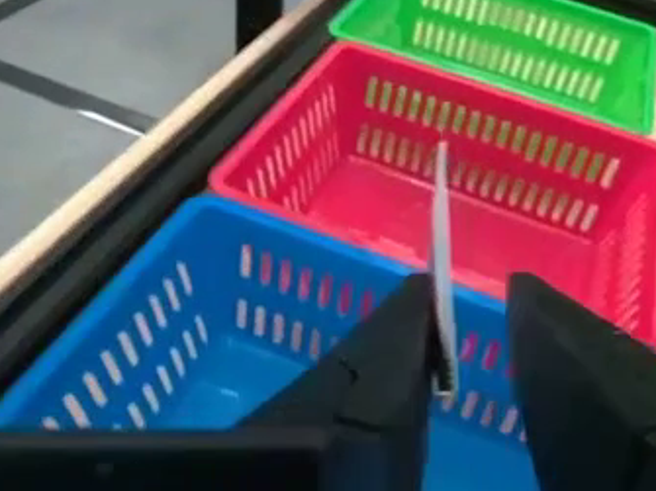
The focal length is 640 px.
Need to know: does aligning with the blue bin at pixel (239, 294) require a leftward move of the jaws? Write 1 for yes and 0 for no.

1

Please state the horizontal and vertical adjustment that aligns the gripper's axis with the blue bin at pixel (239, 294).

left by 7.0 centimeters, then down by 5.0 centimeters

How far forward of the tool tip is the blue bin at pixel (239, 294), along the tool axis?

9.5 centimeters

